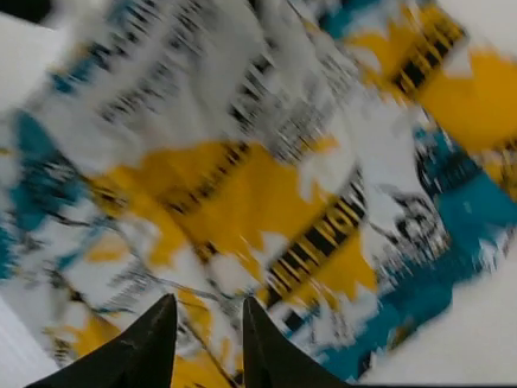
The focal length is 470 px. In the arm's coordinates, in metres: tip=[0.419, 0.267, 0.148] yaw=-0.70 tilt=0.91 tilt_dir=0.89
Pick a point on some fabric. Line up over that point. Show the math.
Fabric: at (295, 138)
Where the gripper would land: (220, 291)
Error right in the image ≈ 0.038 m
Error up in the image ≈ 0.076 m
Image right, in the arm's axes = (cos(yaw), sin(yaw)) = (cos(-0.70), sin(-0.70)) = (0.765, -0.644)
Image up, in the arm's axes = (-sin(yaw), cos(yaw)) = (0.644, 0.765)
Move = error right · image right + error up · image up = 0.038 · (0.765, -0.644) + 0.076 · (0.644, 0.765) = (0.078, 0.034) m
New position = tip + move = (0.419, 0.267) + (0.078, 0.034) = (0.497, 0.301) m
Length of the move = √(0.078² + 0.034²) = 0.085 m
Already lined up (within 0.02 m)? 0.085 ≥ 0.02, so no
